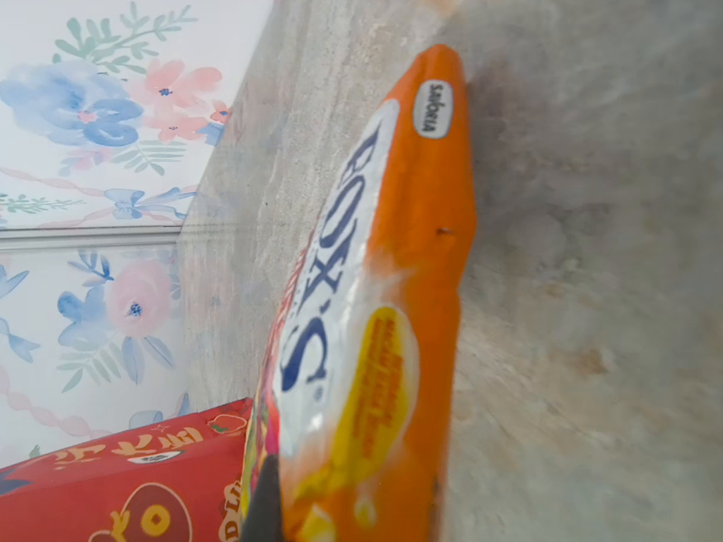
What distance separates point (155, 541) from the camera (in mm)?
189

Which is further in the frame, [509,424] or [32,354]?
[32,354]

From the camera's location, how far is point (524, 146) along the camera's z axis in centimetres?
12.5

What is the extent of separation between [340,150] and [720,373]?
0.160m

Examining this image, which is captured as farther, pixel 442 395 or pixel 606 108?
pixel 606 108

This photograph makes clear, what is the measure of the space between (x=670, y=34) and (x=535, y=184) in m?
0.039

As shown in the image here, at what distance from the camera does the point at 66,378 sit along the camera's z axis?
2.136 feet

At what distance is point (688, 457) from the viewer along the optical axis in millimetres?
102

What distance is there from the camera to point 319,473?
0.066 meters

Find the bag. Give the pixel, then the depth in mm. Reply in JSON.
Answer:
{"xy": [20, 536], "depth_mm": 167}

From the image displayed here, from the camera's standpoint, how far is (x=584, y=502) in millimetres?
119

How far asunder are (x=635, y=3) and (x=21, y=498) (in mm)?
297

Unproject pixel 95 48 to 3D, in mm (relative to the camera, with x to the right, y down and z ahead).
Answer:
(-233, -185, 308)

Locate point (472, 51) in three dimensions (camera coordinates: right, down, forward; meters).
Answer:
(0.035, -0.068, 0.138)

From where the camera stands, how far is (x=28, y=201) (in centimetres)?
53.9

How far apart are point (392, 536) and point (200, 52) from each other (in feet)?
1.278

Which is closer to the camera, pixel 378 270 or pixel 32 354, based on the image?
pixel 378 270

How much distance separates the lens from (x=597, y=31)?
0.356 ft
